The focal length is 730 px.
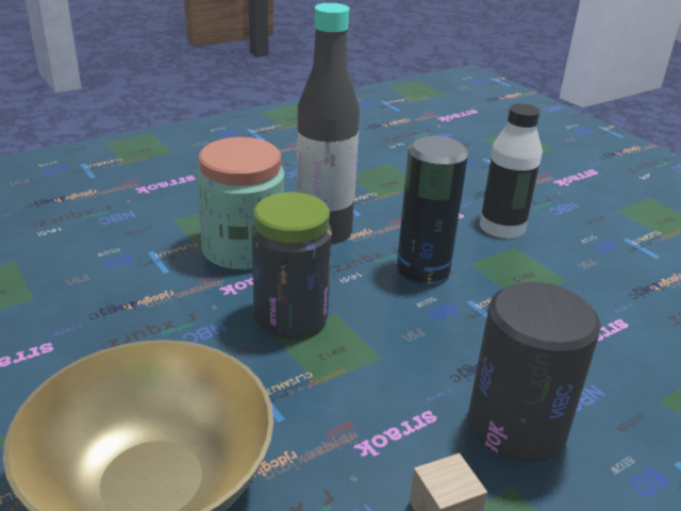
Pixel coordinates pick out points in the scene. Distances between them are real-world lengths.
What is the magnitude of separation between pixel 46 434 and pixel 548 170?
670mm

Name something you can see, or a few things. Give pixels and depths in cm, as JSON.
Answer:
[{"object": "block", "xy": [447, 487], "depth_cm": 45.6}, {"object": "jar", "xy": [234, 196], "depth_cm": 65.3}, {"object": "bottle", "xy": [329, 124], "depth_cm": 67.6}]

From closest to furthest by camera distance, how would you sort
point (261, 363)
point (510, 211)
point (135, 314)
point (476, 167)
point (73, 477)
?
point (73, 477), point (261, 363), point (135, 314), point (510, 211), point (476, 167)

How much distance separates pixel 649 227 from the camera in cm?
80.8

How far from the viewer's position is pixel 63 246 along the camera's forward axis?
2.384ft

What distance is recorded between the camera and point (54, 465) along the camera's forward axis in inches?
18.67

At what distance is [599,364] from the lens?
611 mm

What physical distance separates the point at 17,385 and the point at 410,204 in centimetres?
35.8

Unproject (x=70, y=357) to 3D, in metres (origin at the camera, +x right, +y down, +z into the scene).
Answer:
(-0.219, 0.083, 0.591)

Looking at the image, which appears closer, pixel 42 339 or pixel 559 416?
pixel 559 416

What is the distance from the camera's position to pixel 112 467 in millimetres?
495

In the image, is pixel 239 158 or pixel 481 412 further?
pixel 239 158

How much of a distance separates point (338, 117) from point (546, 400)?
1.070ft

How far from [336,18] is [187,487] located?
1.331 feet

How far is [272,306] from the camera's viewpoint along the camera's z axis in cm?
60.1

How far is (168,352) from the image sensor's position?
1.733 ft

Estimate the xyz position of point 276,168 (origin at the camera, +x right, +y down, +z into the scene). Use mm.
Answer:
(-59, -79, 667)

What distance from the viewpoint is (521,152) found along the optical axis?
28.49 inches
